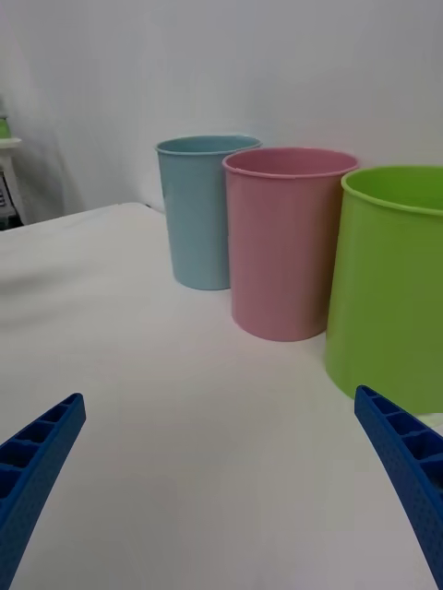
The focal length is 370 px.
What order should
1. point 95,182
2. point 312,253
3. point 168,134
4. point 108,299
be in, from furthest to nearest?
point 95,182, point 168,134, point 108,299, point 312,253

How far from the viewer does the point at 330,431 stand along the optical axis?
1.197ft

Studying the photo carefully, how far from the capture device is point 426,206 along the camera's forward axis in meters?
0.40

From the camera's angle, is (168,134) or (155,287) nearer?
(155,287)

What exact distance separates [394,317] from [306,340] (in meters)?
0.17

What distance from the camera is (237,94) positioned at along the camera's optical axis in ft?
1.99

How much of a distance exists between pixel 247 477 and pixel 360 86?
46.3 centimetres

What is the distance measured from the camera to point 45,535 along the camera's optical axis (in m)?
0.29

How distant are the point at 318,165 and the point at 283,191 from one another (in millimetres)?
154

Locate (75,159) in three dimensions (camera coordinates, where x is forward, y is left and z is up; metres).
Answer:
(1.381, 0.546, 0.529)

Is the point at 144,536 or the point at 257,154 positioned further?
the point at 257,154

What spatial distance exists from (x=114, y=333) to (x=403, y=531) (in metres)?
0.40

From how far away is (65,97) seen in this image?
1.23 meters

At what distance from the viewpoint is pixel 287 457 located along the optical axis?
342 mm

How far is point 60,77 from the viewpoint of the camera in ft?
3.94

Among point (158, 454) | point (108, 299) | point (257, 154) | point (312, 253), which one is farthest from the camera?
point (108, 299)

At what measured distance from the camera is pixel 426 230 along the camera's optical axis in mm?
276

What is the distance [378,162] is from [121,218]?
2.187 ft

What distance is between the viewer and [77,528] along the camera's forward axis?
29.3 cm

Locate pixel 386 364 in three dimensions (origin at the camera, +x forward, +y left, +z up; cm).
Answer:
(35.6, -16.6, -6.6)

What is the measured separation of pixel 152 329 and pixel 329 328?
24.7 centimetres

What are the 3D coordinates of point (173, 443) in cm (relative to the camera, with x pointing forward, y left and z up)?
(35.9, 4.4, -14.5)

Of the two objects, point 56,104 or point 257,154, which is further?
point 56,104
